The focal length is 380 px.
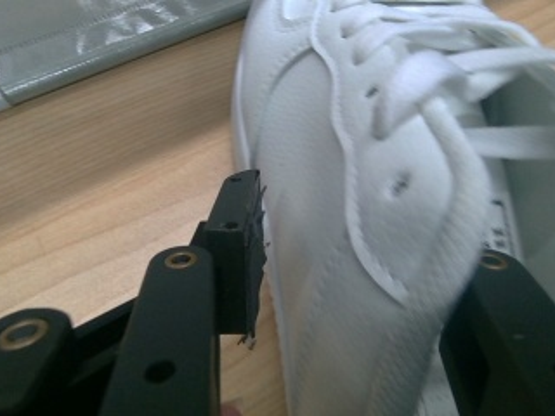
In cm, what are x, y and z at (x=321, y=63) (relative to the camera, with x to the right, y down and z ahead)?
(1.3, -4.1, 10.7)

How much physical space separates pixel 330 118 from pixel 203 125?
0.326 feet

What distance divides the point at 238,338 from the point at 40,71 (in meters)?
0.150

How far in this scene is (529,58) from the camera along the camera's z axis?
0.286 ft

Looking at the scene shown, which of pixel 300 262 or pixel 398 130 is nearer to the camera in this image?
pixel 398 130

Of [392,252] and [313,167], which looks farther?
[313,167]

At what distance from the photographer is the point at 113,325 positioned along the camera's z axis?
2.82 inches

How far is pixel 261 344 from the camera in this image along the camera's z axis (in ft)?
0.478

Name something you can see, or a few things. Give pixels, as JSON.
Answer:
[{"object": "laces", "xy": [531, 66]}]

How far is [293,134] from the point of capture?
110mm

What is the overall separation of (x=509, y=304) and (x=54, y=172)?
17.2 centimetres

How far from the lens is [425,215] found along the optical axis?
5.9 centimetres

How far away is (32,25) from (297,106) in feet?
0.523

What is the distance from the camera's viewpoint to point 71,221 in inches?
6.21

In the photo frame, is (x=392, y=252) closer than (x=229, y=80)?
Yes

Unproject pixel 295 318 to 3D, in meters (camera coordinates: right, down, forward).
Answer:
(0.004, 0.026, 0.089)

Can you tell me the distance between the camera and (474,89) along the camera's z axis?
0.091 metres

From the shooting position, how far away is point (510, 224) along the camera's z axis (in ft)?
0.341
